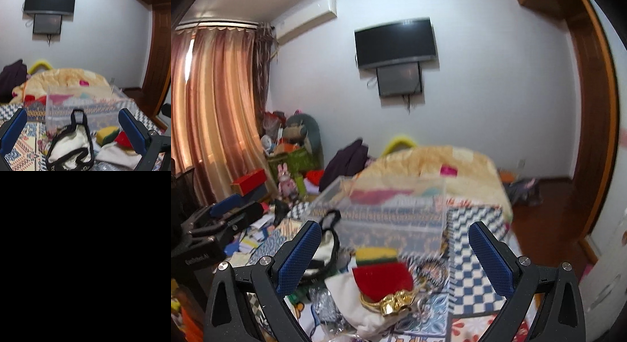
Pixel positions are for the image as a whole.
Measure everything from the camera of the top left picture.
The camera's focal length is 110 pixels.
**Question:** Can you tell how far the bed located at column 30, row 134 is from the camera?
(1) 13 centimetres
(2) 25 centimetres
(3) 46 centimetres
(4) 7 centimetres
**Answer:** 2

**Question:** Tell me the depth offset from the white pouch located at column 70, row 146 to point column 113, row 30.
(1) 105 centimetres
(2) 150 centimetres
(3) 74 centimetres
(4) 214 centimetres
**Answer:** 2

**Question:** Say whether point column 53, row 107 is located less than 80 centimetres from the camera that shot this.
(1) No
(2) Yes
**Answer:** 2

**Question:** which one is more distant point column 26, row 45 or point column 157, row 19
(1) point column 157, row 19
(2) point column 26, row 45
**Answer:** 1

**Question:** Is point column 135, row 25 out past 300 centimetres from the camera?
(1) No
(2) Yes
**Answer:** 1

